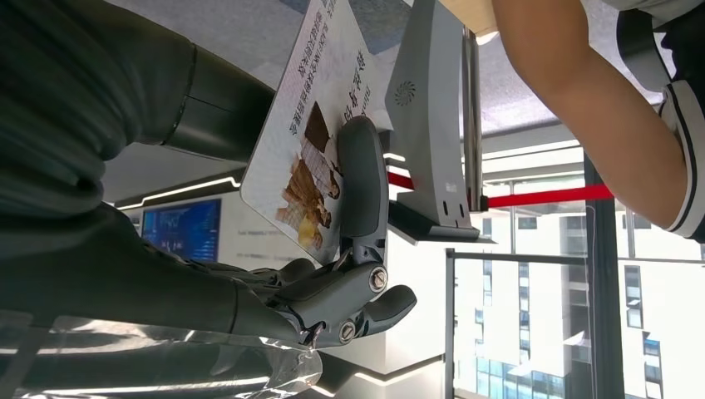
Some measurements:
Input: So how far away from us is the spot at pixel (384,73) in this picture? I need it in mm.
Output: approx. 2355 millimeters
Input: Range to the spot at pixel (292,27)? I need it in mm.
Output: approx. 1845 millimeters
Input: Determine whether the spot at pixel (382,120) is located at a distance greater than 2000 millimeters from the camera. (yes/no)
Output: yes
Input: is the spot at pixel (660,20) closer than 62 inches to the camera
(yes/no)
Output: yes
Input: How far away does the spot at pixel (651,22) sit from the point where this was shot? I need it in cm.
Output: approx. 66 centimeters
